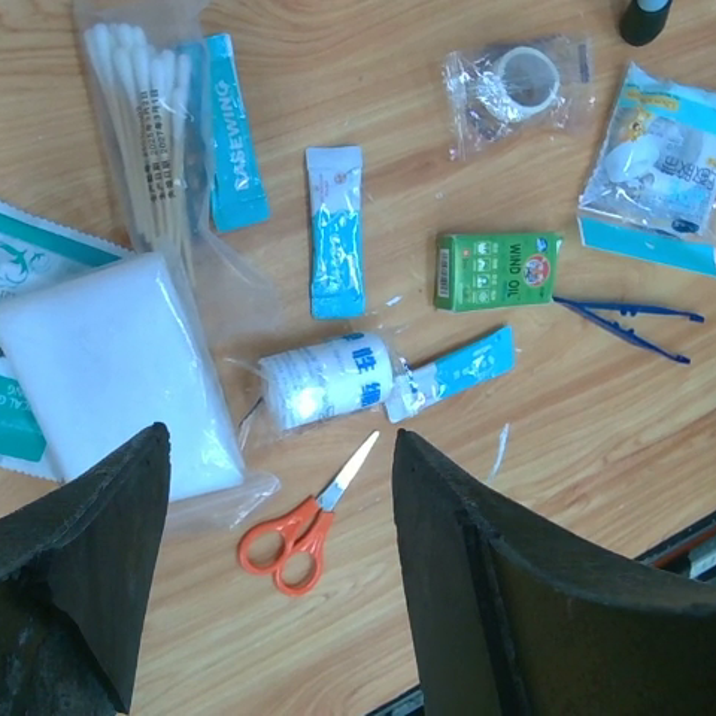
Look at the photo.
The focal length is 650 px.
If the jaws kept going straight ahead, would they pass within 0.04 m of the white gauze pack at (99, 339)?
No
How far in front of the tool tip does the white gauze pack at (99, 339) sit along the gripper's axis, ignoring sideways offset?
Roughly 74 mm ahead of the tips.
